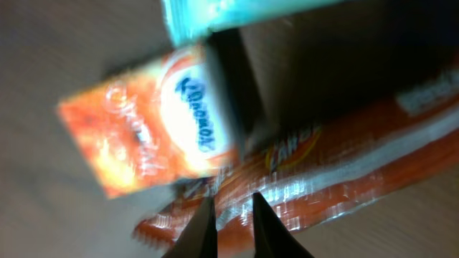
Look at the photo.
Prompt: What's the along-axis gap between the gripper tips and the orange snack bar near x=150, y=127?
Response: Around 27 mm.

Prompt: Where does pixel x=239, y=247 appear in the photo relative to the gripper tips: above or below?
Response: Below.

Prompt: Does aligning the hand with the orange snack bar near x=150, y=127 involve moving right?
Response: No.

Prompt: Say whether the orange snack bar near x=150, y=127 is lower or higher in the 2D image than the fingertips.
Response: Higher.

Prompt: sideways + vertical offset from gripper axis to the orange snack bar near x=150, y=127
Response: Left by 36 mm / up by 26 mm.

